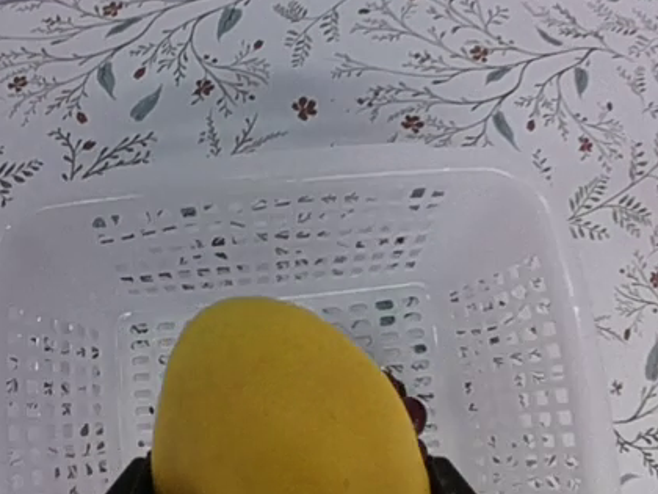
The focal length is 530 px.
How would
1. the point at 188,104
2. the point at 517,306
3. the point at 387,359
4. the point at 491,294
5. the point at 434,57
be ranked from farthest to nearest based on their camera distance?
the point at 434,57 → the point at 188,104 → the point at 387,359 → the point at 491,294 → the point at 517,306

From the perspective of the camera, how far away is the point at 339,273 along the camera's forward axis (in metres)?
0.299

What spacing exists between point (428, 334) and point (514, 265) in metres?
0.087

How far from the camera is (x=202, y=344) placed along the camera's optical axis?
0.289ft

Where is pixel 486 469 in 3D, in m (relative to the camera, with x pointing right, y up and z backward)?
(0.090, -0.126, -0.279)

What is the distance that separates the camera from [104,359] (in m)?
0.276

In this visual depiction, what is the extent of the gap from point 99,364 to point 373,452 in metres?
0.237

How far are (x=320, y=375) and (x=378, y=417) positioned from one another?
0.012 meters

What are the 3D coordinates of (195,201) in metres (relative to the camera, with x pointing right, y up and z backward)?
(-0.057, 0.019, -0.221)

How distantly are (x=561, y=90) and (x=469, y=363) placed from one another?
22.9cm

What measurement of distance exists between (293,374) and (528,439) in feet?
0.673

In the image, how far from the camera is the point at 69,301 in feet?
0.789

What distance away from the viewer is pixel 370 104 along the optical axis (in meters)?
0.355

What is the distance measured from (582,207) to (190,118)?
0.278 m

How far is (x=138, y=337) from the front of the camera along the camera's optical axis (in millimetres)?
290

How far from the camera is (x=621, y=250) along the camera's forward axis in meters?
0.346

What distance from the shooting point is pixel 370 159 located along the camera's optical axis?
22.7 centimetres

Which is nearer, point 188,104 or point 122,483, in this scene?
point 122,483

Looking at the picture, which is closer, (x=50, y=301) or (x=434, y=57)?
(x=50, y=301)

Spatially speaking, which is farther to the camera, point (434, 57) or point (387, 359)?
point (434, 57)

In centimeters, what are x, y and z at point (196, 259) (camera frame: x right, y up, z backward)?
(-6.7, -0.7, -26.5)

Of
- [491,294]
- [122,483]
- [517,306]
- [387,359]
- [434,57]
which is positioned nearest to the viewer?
[122,483]

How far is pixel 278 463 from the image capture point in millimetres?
73
